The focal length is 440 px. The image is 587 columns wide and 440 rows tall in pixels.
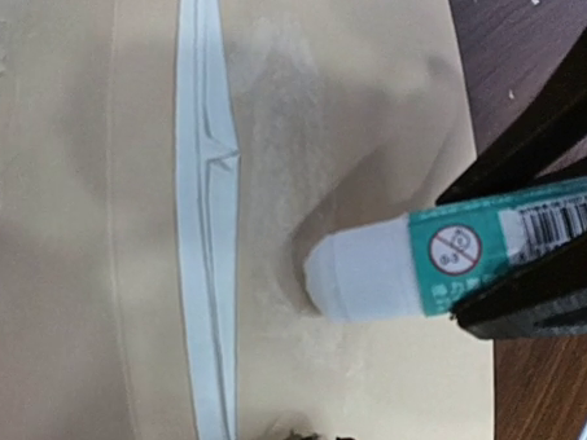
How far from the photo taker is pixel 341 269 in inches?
3.46

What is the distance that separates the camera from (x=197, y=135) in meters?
0.091

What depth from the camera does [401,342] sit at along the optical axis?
11.0 cm

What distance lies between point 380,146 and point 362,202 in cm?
1.7

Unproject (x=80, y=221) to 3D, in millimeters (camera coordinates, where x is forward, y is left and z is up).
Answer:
(76, 40, 0)

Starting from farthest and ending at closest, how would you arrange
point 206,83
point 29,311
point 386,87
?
point 386,87 > point 206,83 > point 29,311

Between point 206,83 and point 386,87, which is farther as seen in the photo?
point 386,87

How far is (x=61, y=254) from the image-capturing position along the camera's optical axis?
2.87 inches

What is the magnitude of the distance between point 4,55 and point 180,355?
0.071 metres

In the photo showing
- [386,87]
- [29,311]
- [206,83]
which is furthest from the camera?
[386,87]

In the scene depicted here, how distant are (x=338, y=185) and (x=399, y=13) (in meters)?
0.065

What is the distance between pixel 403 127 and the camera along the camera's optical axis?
12.0cm

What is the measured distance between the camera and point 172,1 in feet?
0.298

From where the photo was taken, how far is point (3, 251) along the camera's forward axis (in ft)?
0.218

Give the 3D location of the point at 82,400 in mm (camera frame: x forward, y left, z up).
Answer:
(71, 40, -33)

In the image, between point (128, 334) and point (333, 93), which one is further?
point (333, 93)

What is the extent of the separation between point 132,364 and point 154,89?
56 mm

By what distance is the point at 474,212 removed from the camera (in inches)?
3.13

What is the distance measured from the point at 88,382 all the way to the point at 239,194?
0.163 feet

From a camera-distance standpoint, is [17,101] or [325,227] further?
[325,227]

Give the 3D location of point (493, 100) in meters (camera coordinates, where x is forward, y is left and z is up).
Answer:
(0.146, -0.073, 0.045)

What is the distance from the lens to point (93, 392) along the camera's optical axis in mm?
72

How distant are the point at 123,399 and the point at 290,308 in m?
0.041
